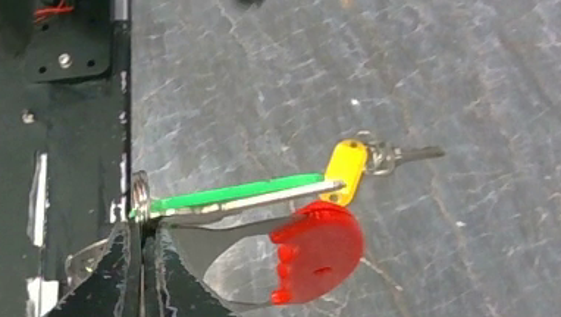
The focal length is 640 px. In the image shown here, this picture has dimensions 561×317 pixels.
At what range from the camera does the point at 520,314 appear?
0.404 meters

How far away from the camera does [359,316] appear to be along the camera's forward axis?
1.330ft

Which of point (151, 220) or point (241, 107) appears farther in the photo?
point (241, 107)

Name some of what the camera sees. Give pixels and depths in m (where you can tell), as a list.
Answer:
- red tag (317, 250): 0.188 m
- green key (237, 194)
- yellow key (347, 166)
- thin metal keyring (137, 194)

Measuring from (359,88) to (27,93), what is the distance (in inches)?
9.84

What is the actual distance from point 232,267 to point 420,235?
120mm

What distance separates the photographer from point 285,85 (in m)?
0.468

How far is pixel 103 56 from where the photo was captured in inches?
18.59

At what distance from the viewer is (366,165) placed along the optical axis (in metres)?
0.440

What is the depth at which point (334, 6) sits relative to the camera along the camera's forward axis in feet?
1.612

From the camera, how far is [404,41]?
477mm

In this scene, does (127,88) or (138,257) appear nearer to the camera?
(138,257)

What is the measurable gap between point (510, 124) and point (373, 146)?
8.7 centimetres

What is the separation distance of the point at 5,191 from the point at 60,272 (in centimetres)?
7.8

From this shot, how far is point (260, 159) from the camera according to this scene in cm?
44.7

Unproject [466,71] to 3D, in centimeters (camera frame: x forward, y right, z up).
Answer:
(46.6, 12.3, 5.9)

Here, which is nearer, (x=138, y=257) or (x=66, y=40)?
(x=138, y=257)

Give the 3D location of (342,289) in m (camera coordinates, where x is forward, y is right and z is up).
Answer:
(0.412, 0.037, -0.082)
